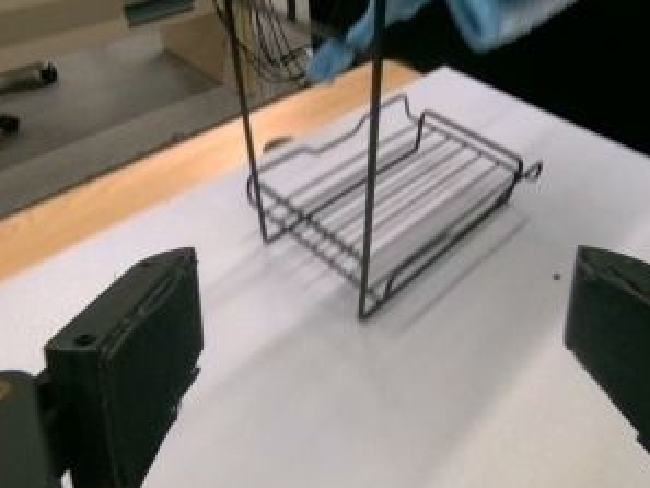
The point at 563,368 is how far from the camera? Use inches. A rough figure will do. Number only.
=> 12
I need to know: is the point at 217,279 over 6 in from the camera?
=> Yep.
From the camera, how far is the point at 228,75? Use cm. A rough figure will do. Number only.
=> 175
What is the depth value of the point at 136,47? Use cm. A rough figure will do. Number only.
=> 202
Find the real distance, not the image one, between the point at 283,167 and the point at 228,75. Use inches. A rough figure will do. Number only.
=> 56
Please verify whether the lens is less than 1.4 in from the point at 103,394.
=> Nope.
